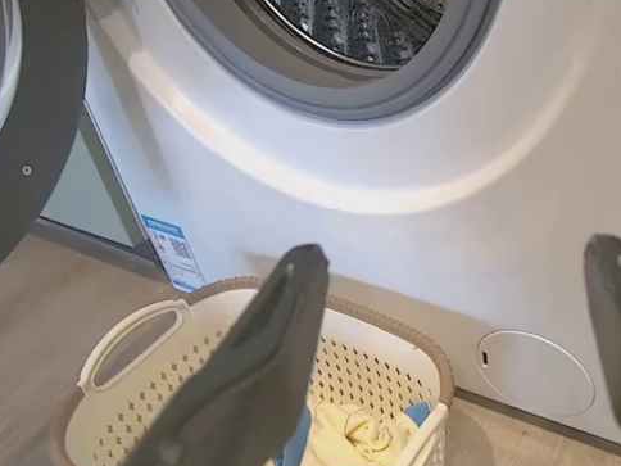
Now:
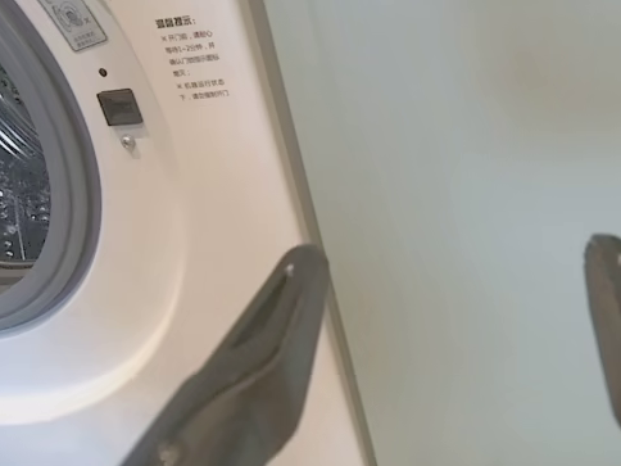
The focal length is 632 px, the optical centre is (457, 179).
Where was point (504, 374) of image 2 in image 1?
out of view
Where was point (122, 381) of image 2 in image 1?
[461, 196]
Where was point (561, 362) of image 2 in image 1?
out of view
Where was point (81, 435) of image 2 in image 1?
[403, 238]
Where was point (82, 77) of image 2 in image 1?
out of view
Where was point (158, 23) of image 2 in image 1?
out of view
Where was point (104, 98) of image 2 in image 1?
out of view
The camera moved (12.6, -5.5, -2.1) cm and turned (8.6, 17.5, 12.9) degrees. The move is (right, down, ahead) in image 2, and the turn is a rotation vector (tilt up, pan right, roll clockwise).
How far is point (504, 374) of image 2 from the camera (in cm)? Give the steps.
Match in image 1: out of view, so can't triangulate
Estimated depth ≈ 44.9 cm
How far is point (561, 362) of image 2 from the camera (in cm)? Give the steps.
Match in image 1: out of view, so can't triangulate
Estimated depth ≈ 44.1 cm
